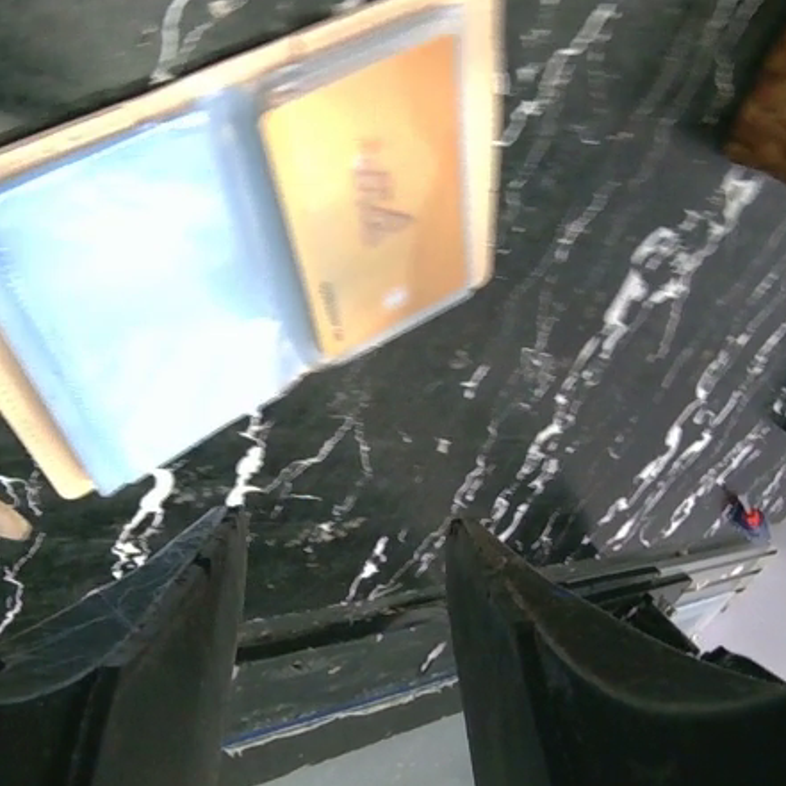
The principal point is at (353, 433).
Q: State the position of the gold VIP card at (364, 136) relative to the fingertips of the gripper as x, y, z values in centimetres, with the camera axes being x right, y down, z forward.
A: (0.5, -9.3, 4.7)
